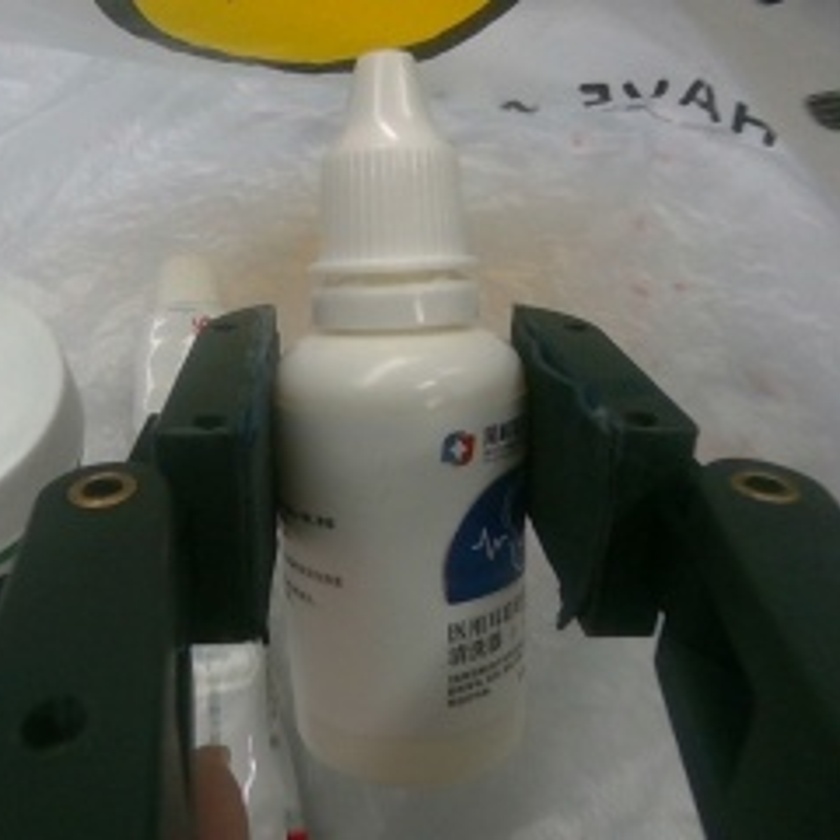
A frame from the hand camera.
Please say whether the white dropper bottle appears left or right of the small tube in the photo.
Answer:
right
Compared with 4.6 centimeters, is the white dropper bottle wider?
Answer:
no
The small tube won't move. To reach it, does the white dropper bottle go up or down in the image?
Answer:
up
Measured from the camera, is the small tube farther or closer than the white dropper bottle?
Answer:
farther
